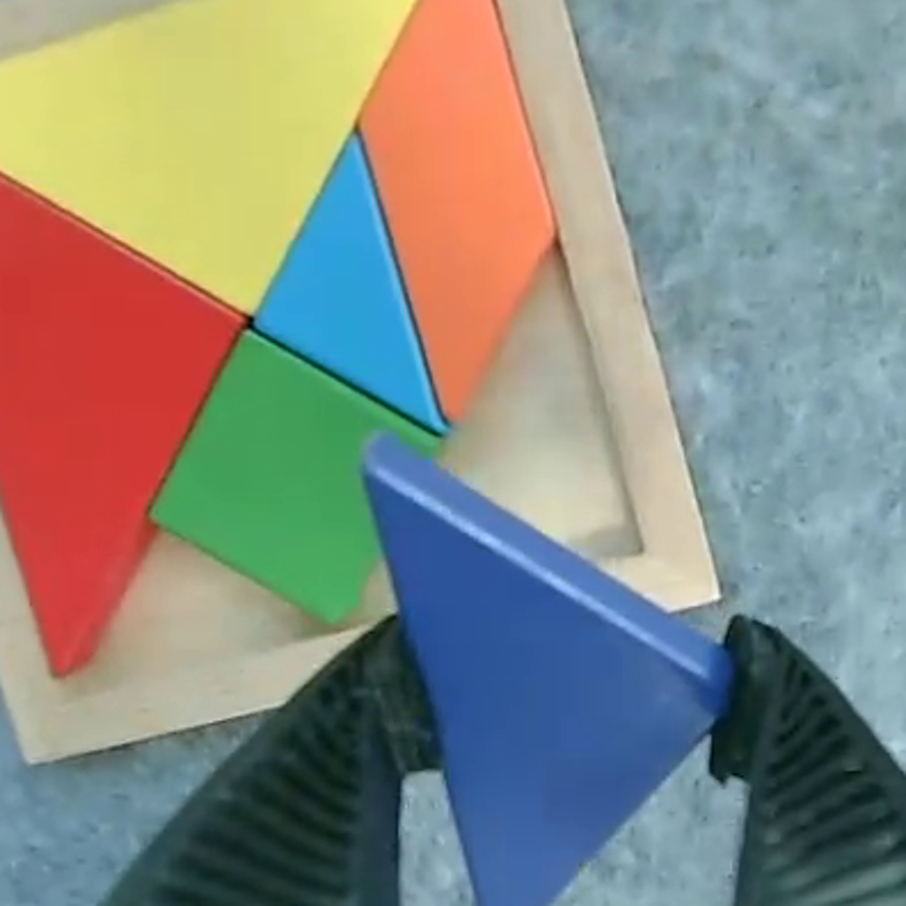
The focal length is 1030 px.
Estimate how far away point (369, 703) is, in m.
0.11
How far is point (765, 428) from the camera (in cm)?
16.4
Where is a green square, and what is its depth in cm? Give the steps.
Location: (266, 493)
Opposite edges: (242, 573), (344, 384)
Apparent size = √((344 - 242)² + (573 - 384)²) = 215 px
Actual size ≈ 3.5 cm
Depth = focal length × actual size / apparent size = 1030 × 3.5 / 215 = 16.8 cm
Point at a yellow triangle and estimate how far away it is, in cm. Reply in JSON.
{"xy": [191, 122], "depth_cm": 15.9}
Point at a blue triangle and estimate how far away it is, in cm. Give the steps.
Location: (570, 689)
Opposite edges: (431, 697), (690, 628)
Apparent size = √((690 - 431)² + (697 - 628)²) = 268 px
Actual size ≈ 3.0 cm
Depth = focal length × actual size / apparent size = 1030 × 3.0 / 268 = 11.5 cm
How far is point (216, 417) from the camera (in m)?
0.16
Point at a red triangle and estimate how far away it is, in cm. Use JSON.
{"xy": [88, 355], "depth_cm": 16.4}
